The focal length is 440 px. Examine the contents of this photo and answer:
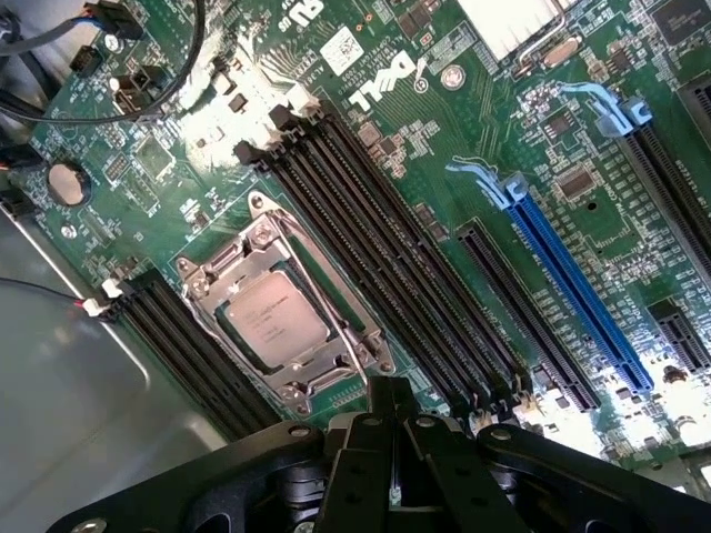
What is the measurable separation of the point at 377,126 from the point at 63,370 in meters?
0.19

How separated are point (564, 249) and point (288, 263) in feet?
0.37

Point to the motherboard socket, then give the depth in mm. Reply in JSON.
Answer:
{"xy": [290, 390], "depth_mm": 219}

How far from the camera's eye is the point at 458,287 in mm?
176

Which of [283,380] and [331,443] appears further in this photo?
[283,380]

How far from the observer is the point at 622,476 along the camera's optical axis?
0.08 m

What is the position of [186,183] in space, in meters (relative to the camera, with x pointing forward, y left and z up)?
(0.200, 0.077, 0.040)

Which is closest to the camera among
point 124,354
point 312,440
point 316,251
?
point 312,440

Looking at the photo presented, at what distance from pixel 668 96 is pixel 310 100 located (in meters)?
0.12

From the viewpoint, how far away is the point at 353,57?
0.522 ft

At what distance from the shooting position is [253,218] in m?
0.20

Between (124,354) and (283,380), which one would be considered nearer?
(283,380)

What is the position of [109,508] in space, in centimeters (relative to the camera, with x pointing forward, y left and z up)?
(7.6, 4.3, -4.1)

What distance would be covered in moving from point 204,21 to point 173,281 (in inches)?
4.78

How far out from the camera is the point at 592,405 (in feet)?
0.57

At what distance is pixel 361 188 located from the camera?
0.17 m

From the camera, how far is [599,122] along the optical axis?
14.2 cm

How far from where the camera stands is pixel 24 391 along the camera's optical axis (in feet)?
0.64
